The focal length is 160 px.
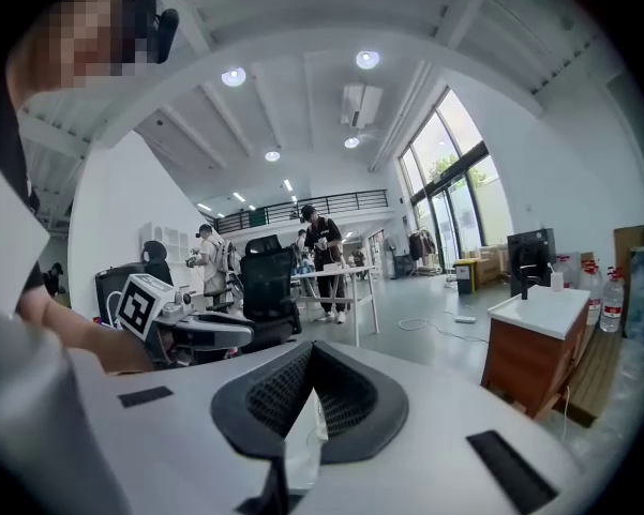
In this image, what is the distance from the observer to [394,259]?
564.5cm

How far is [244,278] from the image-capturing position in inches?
52.92

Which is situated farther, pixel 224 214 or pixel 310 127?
pixel 224 214

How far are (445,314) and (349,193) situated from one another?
20.041ft

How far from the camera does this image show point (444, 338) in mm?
1203

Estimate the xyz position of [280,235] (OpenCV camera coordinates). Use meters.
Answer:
(-1.780, -0.969, 6.729)

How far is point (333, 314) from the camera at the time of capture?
2.436m

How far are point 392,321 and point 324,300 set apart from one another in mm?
938

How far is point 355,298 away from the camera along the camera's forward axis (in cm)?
134.2

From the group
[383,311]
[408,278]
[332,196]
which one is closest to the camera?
[383,311]

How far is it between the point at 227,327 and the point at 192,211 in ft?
14.590

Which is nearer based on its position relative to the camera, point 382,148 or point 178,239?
point 178,239

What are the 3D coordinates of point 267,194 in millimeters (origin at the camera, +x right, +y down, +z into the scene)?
(-2493, -2936, 6954)

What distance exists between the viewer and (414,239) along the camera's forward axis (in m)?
4.863

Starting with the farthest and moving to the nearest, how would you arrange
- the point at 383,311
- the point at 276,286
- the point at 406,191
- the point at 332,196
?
the point at 332,196 > the point at 406,191 > the point at 383,311 > the point at 276,286

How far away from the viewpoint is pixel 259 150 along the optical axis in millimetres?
6071

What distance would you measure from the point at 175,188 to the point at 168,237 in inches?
51.70

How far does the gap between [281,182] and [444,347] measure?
25.031 feet

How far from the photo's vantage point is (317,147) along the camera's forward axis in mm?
6229

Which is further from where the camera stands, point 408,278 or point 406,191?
point 406,191

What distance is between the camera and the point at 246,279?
4.394ft

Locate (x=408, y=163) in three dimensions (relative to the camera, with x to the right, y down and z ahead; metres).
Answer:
(3.186, -3.436, 5.095)

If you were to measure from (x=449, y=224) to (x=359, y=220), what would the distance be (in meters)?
3.464
